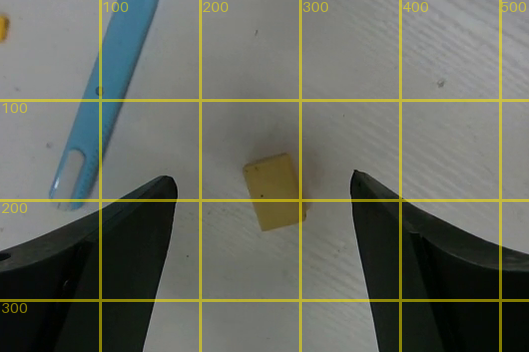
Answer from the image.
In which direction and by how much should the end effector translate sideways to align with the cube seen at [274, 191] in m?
Roughly 0.005 m to the right for the cube seen at [274, 191].
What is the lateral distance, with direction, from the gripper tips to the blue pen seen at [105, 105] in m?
Probably 0.080 m to the left.
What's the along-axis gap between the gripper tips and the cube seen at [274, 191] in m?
0.016 m more.
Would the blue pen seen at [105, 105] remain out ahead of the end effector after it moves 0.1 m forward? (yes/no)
No
